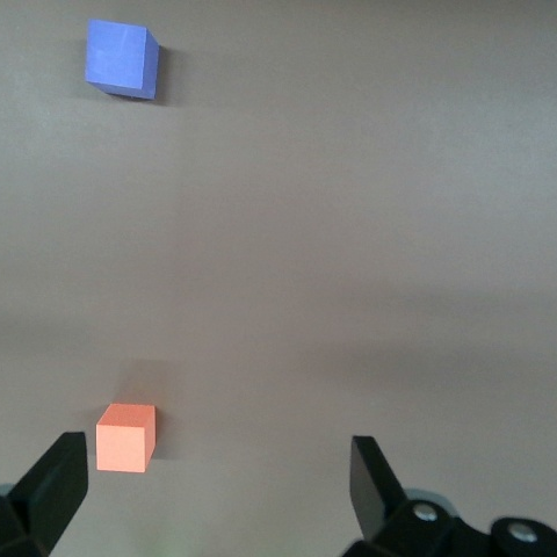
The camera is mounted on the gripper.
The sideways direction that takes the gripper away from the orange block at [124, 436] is right.
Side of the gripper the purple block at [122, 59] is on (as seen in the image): left
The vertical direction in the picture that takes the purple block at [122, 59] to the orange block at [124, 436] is down.
